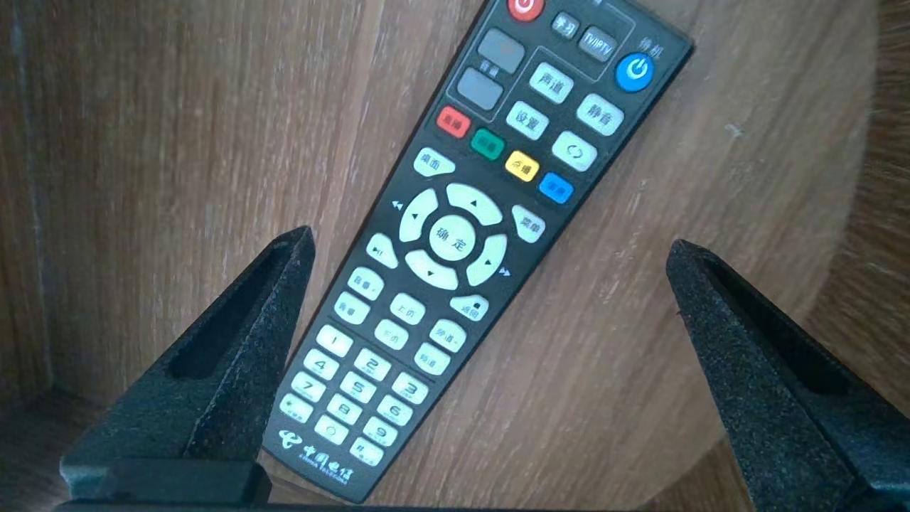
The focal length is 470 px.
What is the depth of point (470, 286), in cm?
13.5
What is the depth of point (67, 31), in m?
0.151
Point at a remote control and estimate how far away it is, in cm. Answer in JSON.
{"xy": [564, 66], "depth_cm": 11.2}
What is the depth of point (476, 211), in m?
0.127
